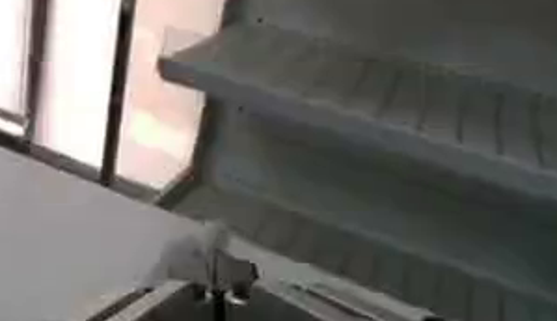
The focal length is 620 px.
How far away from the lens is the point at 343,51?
122.9 centimetres

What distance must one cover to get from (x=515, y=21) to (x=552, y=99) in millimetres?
159

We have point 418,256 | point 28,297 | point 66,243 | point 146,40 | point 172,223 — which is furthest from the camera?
point 146,40

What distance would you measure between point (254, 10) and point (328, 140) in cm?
32.0

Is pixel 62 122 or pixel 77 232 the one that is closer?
pixel 77 232

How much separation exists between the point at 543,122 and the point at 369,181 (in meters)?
0.374

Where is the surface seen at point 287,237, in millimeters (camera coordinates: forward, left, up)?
(1316, -15, -161)

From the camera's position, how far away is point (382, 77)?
3.676ft

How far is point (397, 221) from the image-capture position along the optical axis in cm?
134.8

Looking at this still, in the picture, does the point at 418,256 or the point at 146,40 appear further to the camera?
the point at 146,40

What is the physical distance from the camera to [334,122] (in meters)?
0.934

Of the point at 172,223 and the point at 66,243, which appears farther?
the point at 172,223

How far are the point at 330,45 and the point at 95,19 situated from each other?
79.1cm

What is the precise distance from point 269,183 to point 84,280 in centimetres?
106.7

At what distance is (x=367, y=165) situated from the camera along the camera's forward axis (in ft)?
4.364

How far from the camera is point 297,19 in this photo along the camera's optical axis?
1.297 metres

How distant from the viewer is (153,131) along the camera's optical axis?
5.595 ft

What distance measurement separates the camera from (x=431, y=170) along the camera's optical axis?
1.295 m

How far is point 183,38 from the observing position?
1115 mm

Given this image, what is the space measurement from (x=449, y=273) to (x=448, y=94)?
1.317 ft

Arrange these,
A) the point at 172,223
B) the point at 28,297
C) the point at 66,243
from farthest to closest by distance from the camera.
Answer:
the point at 172,223, the point at 66,243, the point at 28,297

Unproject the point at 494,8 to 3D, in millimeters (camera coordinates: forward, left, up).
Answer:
(1188, -393, 281)

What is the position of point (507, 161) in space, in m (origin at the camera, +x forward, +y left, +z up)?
(0.893, -0.310, 0.000)
